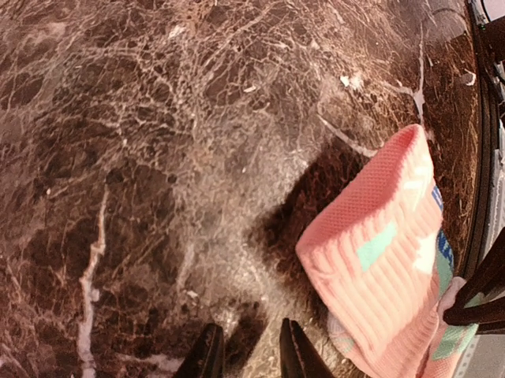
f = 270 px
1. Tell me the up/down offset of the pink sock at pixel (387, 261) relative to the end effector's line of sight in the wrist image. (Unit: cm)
Up 2.0 cm
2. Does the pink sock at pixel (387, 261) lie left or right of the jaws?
Right
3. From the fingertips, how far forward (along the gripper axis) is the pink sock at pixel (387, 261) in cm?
1.3 cm
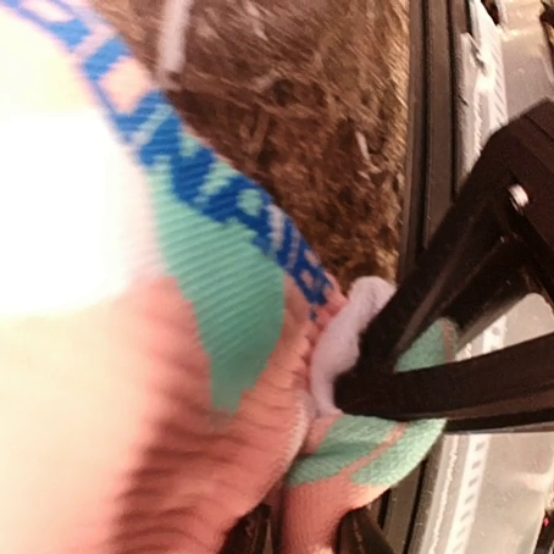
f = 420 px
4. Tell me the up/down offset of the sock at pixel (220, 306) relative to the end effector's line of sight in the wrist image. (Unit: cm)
Up 4.7 cm
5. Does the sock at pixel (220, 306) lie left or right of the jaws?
Left
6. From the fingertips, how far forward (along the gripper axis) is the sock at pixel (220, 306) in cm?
1.5 cm
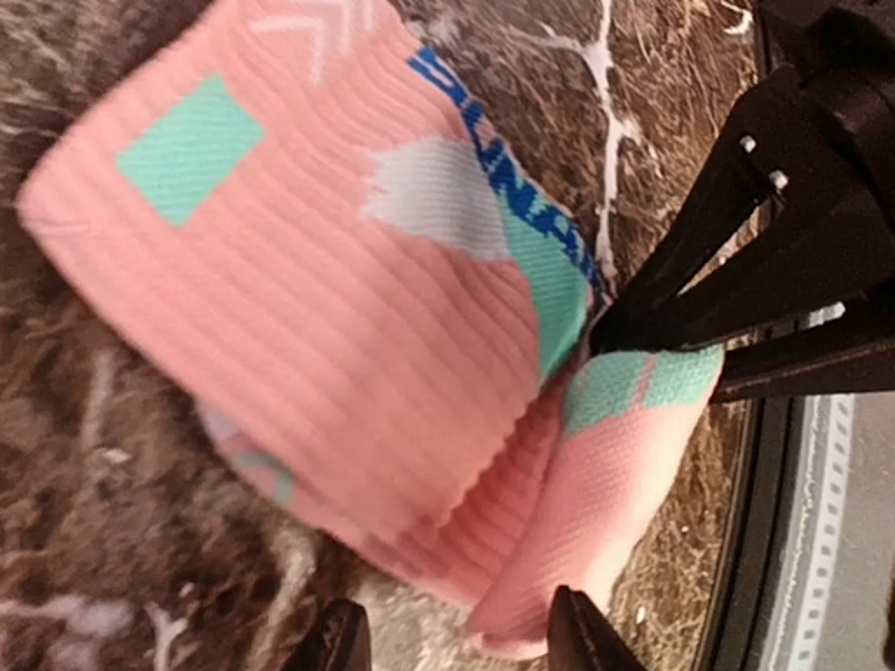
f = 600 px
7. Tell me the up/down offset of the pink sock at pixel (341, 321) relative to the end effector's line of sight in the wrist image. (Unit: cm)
Up 3.9 cm
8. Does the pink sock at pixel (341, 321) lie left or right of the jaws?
Left
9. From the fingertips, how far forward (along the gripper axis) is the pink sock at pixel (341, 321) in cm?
3.3 cm
